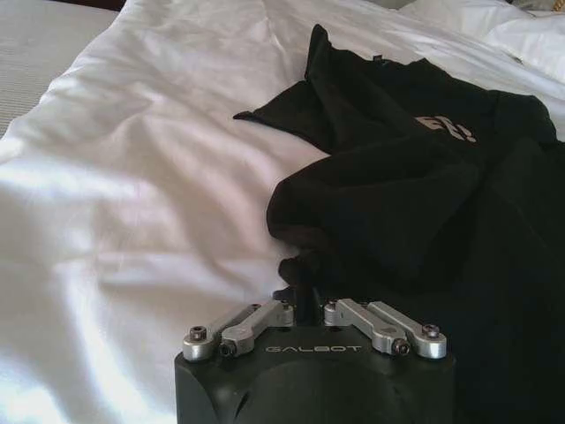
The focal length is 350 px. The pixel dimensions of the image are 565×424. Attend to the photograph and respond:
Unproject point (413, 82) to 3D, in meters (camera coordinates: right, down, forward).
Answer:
(0.211, -0.219, 0.563)

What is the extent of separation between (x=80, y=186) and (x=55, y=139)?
0.072 meters

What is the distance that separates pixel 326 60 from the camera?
0.482 meters

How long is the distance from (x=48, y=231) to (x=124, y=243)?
0.165 ft

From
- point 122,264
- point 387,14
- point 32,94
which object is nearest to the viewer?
point 122,264

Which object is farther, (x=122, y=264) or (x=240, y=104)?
(x=240, y=104)

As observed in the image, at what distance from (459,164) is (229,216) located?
0.705ft

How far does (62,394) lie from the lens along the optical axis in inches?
6.26

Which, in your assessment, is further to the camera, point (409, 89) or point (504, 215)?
point (409, 89)

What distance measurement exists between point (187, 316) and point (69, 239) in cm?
9.7

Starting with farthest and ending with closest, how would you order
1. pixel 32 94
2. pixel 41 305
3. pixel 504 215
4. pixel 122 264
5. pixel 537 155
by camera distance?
pixel 32 94 > pixel 537 155 > pixel 504 215 > pixel 122 264 > pixel 41 305

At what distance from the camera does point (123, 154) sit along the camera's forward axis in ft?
0.948

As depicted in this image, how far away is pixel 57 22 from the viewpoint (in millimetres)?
1029

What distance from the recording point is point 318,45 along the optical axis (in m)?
0.499

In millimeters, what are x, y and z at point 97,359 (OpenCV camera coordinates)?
(-92, 71, 171)

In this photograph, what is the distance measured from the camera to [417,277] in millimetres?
248

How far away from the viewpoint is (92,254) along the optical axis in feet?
0.700

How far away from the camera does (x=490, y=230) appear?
0.281 metres

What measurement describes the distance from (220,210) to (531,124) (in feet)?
1.738

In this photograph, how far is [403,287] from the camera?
0.803 ft

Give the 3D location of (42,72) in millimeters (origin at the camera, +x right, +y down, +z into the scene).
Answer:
(-533, -319, 762)

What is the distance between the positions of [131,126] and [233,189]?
130mm

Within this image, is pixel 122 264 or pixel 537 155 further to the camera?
pixel 537 155
